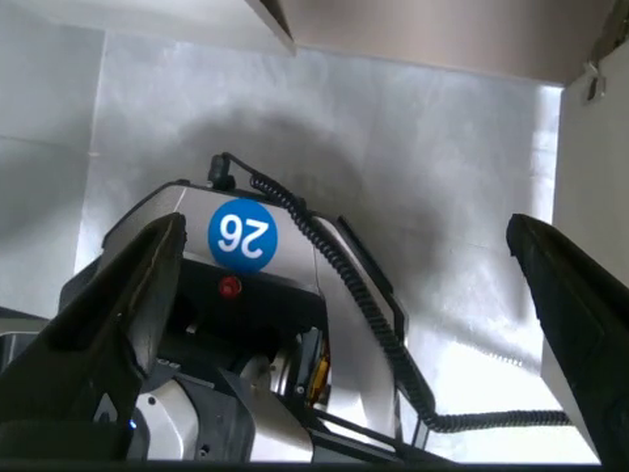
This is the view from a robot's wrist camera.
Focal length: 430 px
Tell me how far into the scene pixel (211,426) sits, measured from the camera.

Approximately 38.8 cm.

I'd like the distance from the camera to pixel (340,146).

Somewhere near 74.8 cm.

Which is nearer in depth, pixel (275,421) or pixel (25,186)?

Looks like pixel (275,421).

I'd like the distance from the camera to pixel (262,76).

Close to 76.7 cm.

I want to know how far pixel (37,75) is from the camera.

Depth: 74.9 cm.

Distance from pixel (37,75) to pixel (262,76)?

39.3 cm

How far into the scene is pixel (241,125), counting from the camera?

78.8 cm, roughly.

